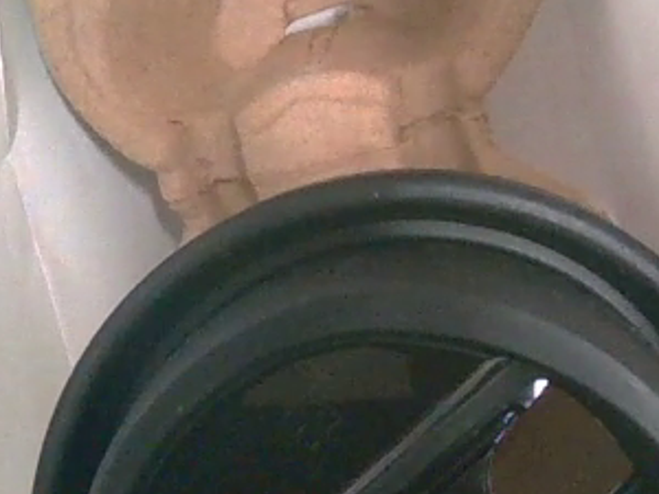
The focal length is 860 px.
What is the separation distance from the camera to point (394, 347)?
0.280 ft

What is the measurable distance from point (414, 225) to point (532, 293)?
0.016 metres

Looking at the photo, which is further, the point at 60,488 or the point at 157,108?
the point at 157,108

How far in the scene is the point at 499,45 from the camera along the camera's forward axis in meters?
0.155

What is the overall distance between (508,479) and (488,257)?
0.023m

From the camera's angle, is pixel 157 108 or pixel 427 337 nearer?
pixel 427 337

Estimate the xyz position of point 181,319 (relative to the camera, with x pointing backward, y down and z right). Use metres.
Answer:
(-0.098, 0.008, -0.017)

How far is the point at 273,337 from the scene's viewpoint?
82mm

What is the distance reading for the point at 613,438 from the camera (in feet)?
0.282

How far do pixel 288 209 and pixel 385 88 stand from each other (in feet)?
0.211

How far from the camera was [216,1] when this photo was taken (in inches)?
6.57

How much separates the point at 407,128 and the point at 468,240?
63 millimetres

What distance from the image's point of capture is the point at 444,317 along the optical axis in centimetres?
8.1

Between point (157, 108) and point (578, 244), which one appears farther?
point (157, 108)

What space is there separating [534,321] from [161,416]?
0.121 feet

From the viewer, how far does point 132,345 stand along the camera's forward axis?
9.8cm

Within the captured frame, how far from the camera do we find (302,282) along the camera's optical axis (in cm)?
8.7

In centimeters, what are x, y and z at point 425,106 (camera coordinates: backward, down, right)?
(-15.5, -2.5, 1.7)

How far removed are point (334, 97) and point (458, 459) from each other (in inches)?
3.31

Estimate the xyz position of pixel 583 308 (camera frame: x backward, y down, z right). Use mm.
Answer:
(-88, 6, 26)

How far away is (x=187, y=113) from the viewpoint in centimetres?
16.5
